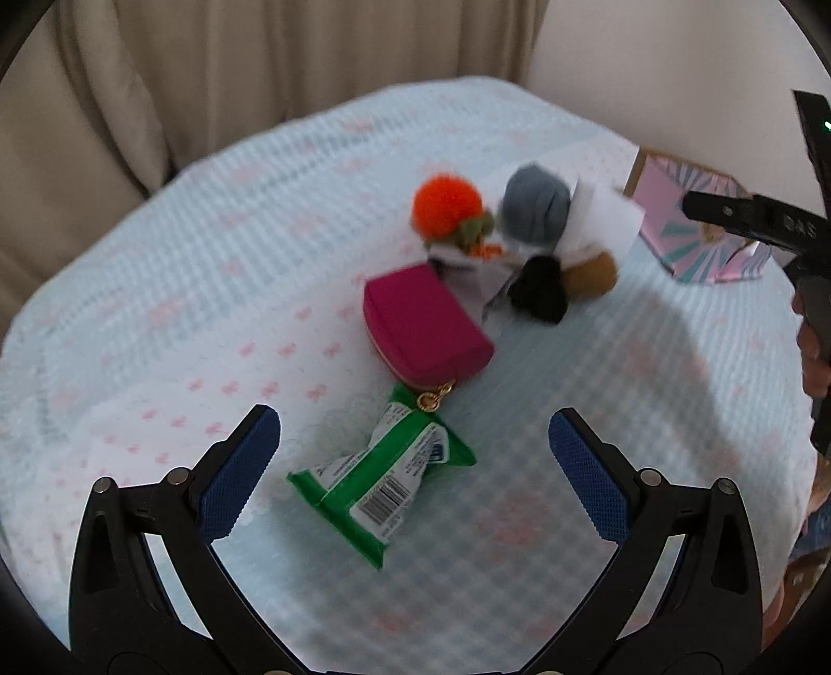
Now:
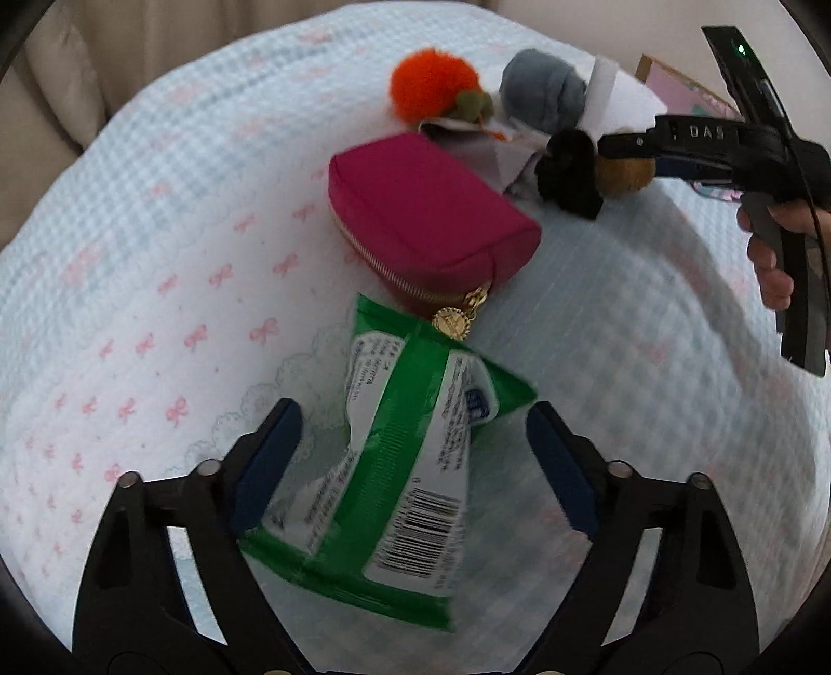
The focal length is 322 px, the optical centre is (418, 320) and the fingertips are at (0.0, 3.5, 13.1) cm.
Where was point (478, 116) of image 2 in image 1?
[478, 234]
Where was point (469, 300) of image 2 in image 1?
[440, 390]
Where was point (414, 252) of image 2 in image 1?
[405, 360]
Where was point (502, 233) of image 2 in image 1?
[464, 351]
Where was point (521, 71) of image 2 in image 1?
[517, 191]
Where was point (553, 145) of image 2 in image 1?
[525, 271]
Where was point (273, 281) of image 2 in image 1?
[323, 360]
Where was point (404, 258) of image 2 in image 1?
[400, 362]
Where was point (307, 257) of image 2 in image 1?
[346, 347]
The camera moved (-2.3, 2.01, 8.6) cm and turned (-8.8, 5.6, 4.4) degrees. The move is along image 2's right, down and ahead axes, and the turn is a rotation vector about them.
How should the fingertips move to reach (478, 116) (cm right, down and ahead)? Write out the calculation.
Same point in image 1: (478, 234)
Lens distortion: too large to triangulate
Depth ≈ 20.6 cm
Right of the camera ≈ 4.6 cm
Down from the camera ≈ -15.5 cm
From the fingertips = (right, down, depth) - fingertips = (4.6, -15.5, 20.6) - (0.0, 3.5, 13.1) = (4.6, -19.0, 7.5) cm
Between the fingers? no
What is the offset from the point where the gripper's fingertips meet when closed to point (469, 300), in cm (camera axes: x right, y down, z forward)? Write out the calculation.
Same point in image 1: (440, 390)
Lens distortion: small
Corrected for the turn = (440, 390) rotated by (8.8, -5.6, -4.4) degrees = (412, 339)
Shift in x = 412 - 469 = -57 px
Pixels from centre = 412 - 418 = -6 px
Depth = (focal length × move right - pixels from centre × move ahead) / shift = (322 × (-2.3) - (-6) × 8.6) / (-57) = (-740.6 - (-51.6)) / (-57) = -689 / (-57) = 12.1 cm
Right of the camera = (x - centre x) × depth / focal length = (469 - 418) × 12.1 / 322 = 1.9 cm
Down from the camera = (y - centre y) × depth / focal length = (300 - 320) × 12.1 / 322 = -0.8 cm
From the fingertips = (right, down, depth) - fingertips = (1.9, -0.8, 12.1) - (0.0, 3.5, 13.1) = (1.9, -4.3, -1.0) cm
Between the fingers? no
